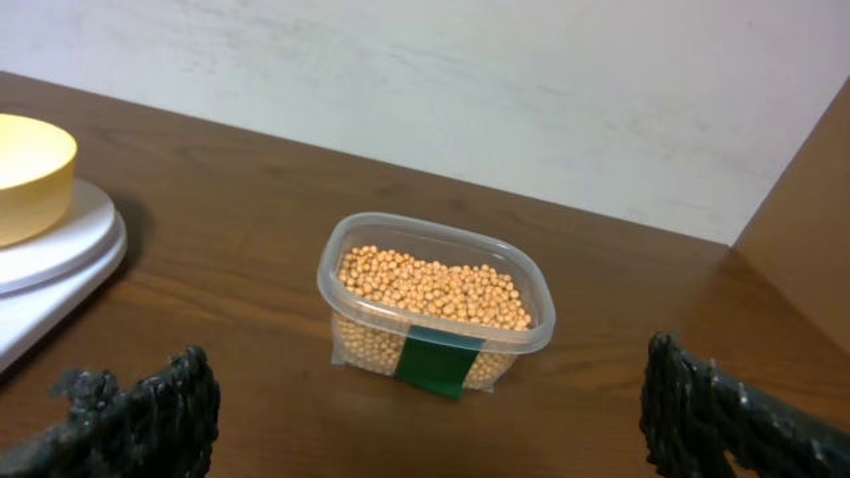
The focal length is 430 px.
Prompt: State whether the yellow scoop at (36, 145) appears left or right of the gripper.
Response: left

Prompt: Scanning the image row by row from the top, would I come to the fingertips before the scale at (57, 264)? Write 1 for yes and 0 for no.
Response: 0

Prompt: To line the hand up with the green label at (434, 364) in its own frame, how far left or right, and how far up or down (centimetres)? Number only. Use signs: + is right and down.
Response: (1, 12)

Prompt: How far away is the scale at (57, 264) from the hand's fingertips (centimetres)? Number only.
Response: 28

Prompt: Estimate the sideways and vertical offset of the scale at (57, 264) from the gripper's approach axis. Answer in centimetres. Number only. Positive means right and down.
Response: (-23, 5)

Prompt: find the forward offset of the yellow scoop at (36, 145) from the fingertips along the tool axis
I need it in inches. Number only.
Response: 9

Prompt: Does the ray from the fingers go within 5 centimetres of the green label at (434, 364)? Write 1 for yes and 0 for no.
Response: 0

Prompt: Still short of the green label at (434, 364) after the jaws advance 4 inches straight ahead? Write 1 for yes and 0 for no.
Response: 1

